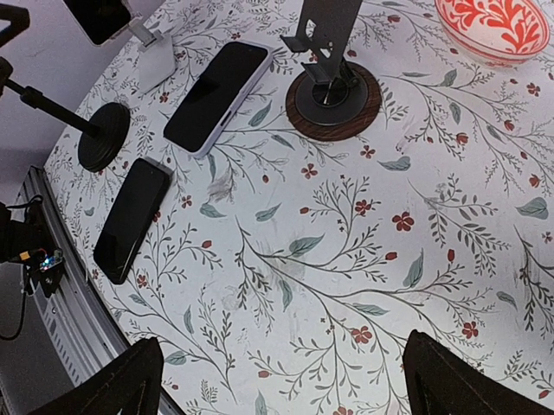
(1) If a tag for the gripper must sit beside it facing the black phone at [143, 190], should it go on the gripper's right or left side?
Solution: left
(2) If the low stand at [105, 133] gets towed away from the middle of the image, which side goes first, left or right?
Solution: left
